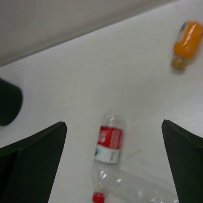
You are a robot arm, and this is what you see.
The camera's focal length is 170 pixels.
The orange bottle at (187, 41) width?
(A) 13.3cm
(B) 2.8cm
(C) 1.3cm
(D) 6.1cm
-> (D) 6.1cm
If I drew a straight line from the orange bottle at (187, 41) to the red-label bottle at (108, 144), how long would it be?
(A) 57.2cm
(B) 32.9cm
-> (B) 32.9cm
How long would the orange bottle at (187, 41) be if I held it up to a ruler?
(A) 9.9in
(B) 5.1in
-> (B) 5.1in
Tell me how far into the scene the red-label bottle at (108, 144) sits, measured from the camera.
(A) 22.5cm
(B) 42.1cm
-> (B) 42.1cm
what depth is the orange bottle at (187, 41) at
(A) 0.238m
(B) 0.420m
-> (B) 0.420m
